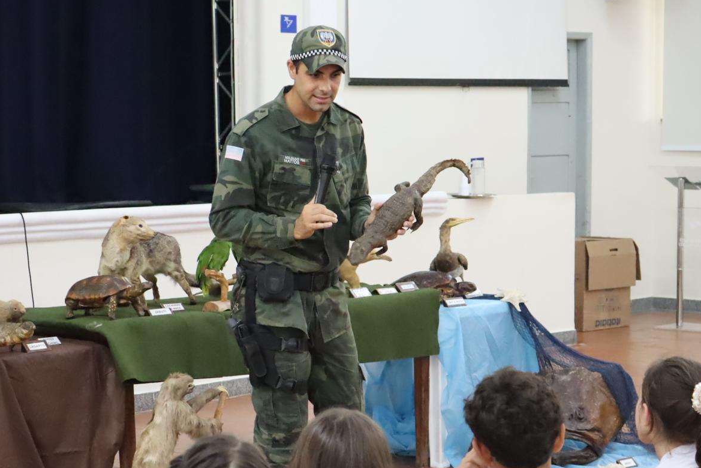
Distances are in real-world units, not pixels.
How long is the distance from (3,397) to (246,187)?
1088 millimetres

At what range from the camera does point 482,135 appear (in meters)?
9.63

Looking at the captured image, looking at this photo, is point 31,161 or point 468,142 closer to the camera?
point 31,161

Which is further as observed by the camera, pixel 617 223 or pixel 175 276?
pixel 617 223

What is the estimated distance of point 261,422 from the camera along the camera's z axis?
4442 millimetres

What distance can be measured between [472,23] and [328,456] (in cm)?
740

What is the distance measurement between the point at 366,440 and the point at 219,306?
2.78m

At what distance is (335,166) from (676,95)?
24.8 feet

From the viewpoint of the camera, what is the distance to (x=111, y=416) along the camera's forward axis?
15.6 feet

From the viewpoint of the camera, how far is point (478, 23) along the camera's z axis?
31.3 ft

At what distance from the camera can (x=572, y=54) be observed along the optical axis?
11.0 m

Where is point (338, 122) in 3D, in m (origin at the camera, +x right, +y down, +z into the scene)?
(-0.04, -0.37, 4.54)

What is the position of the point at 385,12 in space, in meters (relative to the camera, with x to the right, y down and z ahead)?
(0.22, -1.44, 8.94)

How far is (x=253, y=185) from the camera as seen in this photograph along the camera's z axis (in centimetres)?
444

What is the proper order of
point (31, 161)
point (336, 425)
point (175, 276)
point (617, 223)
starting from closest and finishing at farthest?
point (336, 425)
point (175, 276)
point (31, 161)
point (617, 223)

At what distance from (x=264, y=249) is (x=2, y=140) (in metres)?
3.57

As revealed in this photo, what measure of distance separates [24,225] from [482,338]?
96.7 inches

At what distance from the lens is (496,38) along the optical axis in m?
9.67

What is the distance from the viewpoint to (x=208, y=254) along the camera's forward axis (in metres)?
5.48

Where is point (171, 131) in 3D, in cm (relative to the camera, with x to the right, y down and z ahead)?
(-110, -63, 835)

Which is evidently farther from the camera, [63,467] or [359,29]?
[359,29]

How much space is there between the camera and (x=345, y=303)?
4.58 meters

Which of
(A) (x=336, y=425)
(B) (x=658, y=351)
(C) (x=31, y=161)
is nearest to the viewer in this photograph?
(A) (x=336, y=425)
